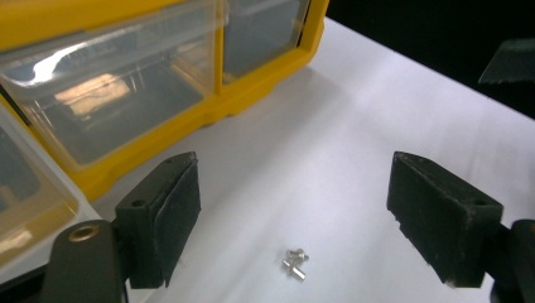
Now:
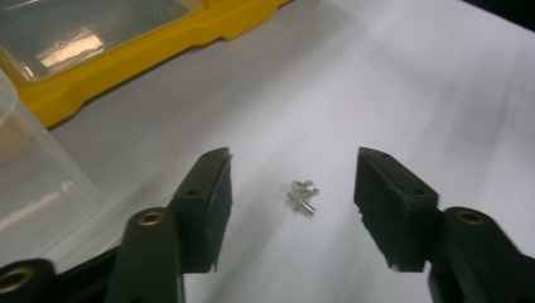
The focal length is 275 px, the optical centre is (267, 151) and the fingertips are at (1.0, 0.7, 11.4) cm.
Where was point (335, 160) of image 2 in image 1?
[323, 228]
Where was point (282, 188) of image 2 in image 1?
[276, 255]
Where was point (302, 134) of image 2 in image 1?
[295, 204]
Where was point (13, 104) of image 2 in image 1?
[69, 189]
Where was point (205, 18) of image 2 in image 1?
[215, 103]
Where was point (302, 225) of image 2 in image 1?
[294, 288]
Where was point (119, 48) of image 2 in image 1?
[145, 136]
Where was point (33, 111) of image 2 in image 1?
[83, 192]
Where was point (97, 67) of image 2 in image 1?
[128, 154]
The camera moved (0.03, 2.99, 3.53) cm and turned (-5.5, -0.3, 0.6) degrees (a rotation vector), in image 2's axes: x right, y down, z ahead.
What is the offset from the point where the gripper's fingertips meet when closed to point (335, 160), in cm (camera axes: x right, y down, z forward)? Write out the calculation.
In image 1: (323, 228)
Lens distortion: small
Without the rotation = (323, 228) rotated by (5.5, 0.3, -0.6) degrees = (324, 200)
Disparity in y = 200 - 160 = 40 px
Pixels from centre = 200 - 151 = 49 px
Depth = (focal length * move down - pixels from centre * move ahead) / disparity = (275 * 2.99 - 49 * 3.53) / 40 = (822.25 - 172.97) / 40 = 649.28 / 40 = 16.2 cm
Right of the camera = (x - centre x) * depth / focal length = (335 - 267) * 16.2 / 275 = 4.0 cm
Down from the camera = (y - centre y) * depth / focal length = (160 - 151) * 16.2 / 275 = 0.5 cm
Offset = (right, down, depth) - fingertips = (4.0, 0.5, 16.2) - (1.0, 0.7, 11.4) = (3.0, -0.2, 4.8) cm
Between the fingers? no
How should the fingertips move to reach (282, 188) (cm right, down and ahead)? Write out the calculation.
In image 1: (276, 255)
Lens distortion: small
Without the rotation = (276, 255) rotated by (5.5, 0.3, -0.6) degrees = (278, 226)
Disparity in y = 226 - 188 = 38 px
Pixels from centre = 226 - 151 = 75 px
Depth = (focal length * move down - pixels from centre * move ahead) / disparity = (275 * 2.99 - 75 * 3.53) / 38 = (822.25 - 264.75) / 38 = 557.5 / 38 = 14.7 cm
Right of the camera = (x - centre x) * depth / focal length = (282 - 267) * 14.7 / 275 = 0.8 cm
Down from the camera = (y - centre y) * depth / focal length = (188 - 151) * 14.7 / 275 = 2.0 cm
Offset = (right, down, depth) - fingertips = (0.8, 2.0, 14.7) - (1.0, 0.7, 11.4) = (-0.2, 1.3, 3.3) cm
Between the fingers? no
